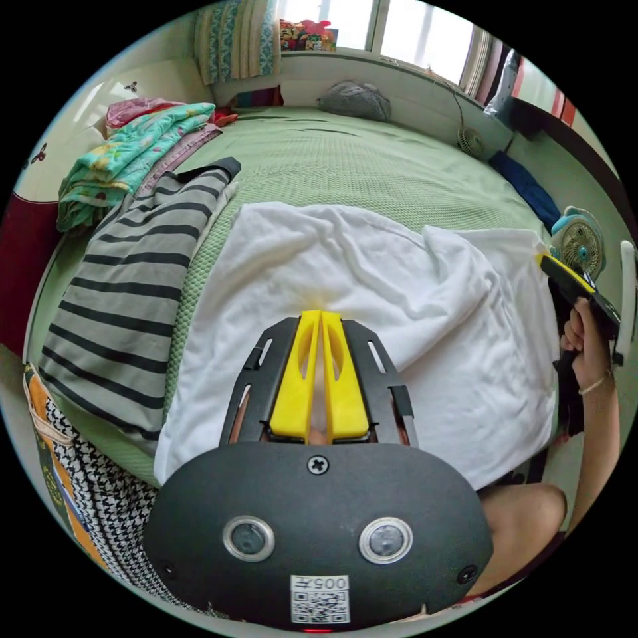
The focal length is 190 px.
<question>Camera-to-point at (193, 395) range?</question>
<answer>Approximately 13.5 cm.</answer>
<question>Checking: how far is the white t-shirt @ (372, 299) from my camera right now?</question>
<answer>It's about 17.1 cm away.</answer>
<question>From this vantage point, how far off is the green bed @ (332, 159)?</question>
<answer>The depth is 28.2 cm.</answer>
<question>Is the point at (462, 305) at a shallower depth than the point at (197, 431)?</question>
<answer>nope</answer>
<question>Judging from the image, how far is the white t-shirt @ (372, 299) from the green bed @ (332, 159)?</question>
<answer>It's about 32.2 cm.</answer>
